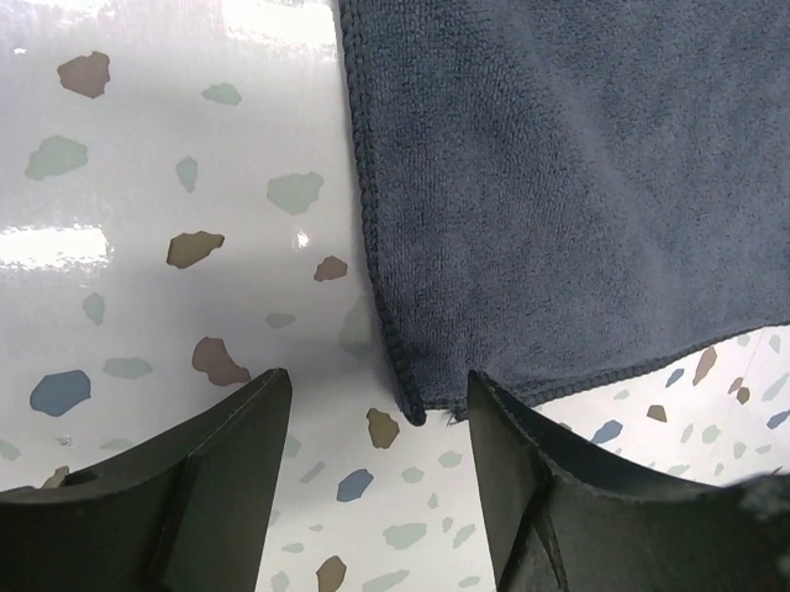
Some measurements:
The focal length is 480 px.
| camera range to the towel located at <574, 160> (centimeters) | 14.8 |
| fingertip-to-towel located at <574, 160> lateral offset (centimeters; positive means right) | 6.1 |
